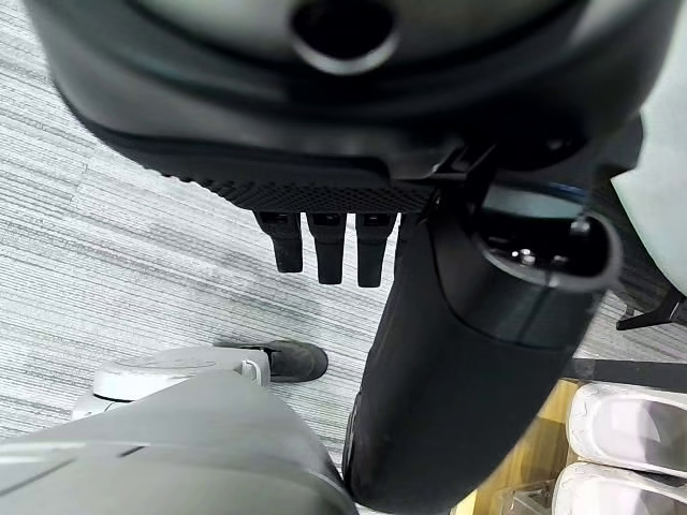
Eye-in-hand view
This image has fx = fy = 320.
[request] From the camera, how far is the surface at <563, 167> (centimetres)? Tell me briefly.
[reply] 5.2 centimetres or so.
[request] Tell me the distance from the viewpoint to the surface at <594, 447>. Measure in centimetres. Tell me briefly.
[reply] About 32.5 centimetres from the camera.
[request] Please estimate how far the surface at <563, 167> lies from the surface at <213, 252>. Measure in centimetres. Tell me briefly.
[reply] Around 53.5 centimetres, point to point.
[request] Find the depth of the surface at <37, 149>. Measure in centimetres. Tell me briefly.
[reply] Approximately 46.6 centimetres.
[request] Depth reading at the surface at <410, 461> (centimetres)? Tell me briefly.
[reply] Estimated at 7.1 centimetres.
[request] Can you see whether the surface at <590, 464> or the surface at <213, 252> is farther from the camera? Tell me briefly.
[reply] The surface at <213, 252>.
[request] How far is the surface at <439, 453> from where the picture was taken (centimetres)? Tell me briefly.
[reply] About 6.7 centimetres from the camera.
